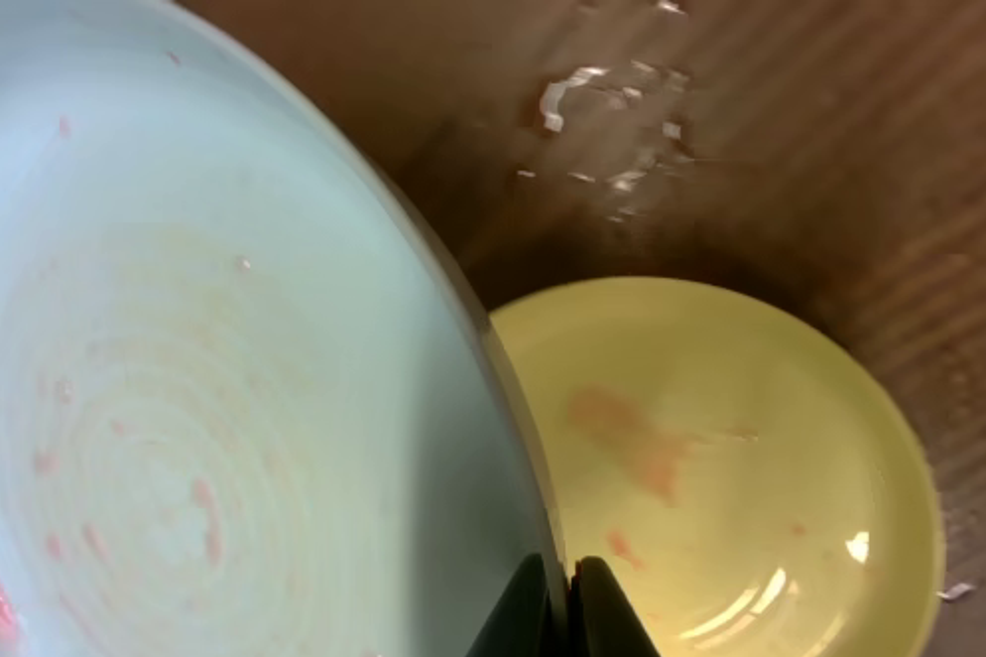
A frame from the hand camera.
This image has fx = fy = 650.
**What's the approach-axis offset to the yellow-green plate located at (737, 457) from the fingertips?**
approximately 0.111 metres

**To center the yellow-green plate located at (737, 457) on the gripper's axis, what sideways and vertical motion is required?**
0.058 metres right and 0.050 metres down

